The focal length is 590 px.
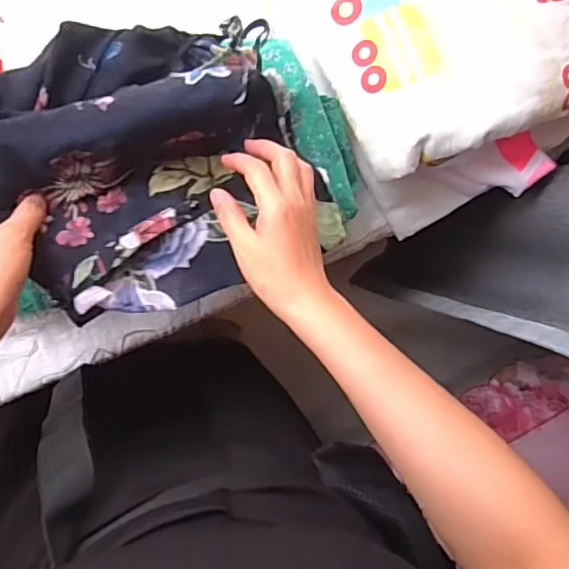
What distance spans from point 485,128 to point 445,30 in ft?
0.348

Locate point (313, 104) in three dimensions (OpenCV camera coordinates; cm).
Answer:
(2.9, -17.9, 56.2)

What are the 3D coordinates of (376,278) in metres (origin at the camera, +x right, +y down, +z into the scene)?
(0.202, -0.020, 1.294)

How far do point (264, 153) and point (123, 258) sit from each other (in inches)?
5.56

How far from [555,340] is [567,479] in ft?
3.622

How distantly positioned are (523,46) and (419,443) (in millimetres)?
399

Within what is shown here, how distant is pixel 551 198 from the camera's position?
0.669 meters

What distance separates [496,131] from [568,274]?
0.234 metres

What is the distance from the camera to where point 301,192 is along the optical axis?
464 millimetres

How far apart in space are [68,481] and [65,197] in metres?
0.216

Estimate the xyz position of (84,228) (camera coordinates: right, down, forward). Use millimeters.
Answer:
(-160, -48, 478)

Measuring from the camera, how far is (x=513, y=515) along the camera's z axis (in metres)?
0.371

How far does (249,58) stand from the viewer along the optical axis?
1.756 ft

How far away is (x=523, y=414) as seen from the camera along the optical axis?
3.588 ft

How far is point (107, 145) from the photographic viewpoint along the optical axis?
0.433 metres

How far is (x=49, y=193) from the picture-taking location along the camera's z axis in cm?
48.5

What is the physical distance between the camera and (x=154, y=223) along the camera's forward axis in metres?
0.482

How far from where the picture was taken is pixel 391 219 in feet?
2.230
